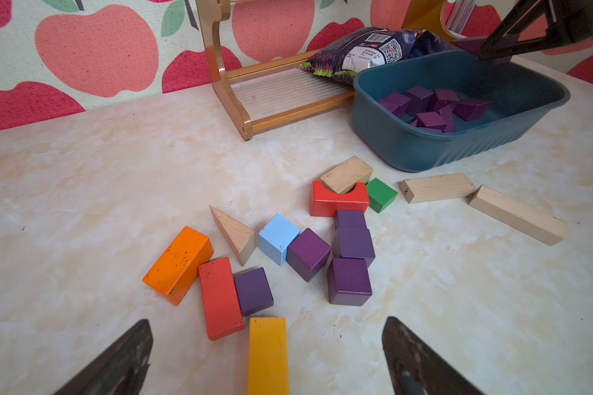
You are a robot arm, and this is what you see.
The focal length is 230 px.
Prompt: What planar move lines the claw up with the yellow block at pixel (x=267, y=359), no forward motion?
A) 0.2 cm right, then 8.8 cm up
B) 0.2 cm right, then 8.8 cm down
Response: B

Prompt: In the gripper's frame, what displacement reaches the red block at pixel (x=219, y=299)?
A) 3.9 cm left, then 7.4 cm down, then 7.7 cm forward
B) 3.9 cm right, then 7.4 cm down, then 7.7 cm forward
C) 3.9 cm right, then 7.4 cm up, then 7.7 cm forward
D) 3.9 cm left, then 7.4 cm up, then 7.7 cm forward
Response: A

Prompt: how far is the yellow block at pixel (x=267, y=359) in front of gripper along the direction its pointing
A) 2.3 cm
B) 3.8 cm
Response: B

